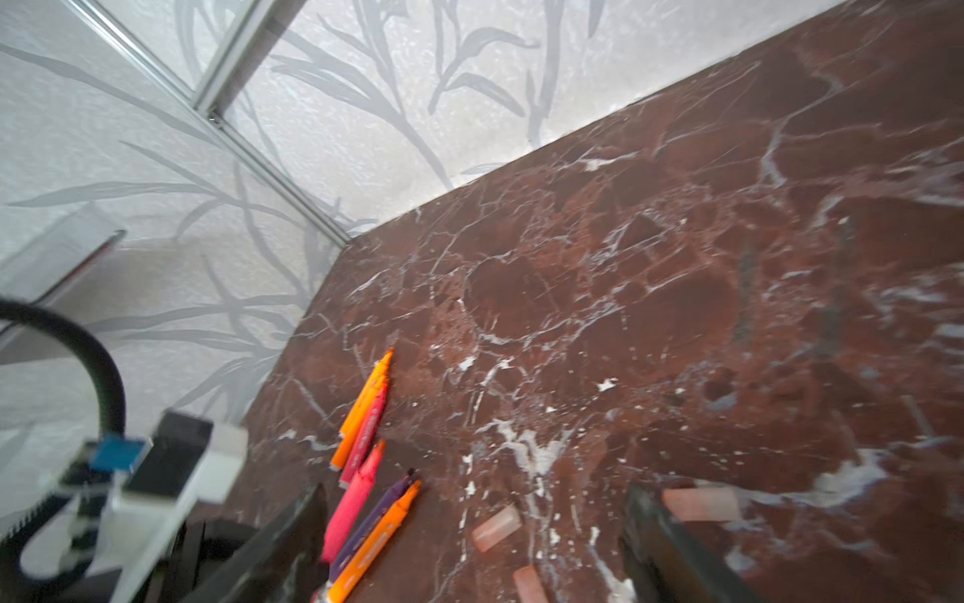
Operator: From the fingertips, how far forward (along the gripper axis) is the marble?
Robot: 18.1 centimetres
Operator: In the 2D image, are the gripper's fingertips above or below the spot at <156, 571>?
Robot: above
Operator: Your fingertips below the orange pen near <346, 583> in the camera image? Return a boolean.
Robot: false
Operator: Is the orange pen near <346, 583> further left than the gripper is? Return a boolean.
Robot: true
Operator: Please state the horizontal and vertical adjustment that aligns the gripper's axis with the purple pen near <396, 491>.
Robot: left by 6.7 centimetres and down by 21.2 centimetres
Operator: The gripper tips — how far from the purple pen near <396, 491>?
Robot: 27.2 centimetres
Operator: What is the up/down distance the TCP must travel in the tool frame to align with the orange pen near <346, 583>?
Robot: down by 25.8 centimetres
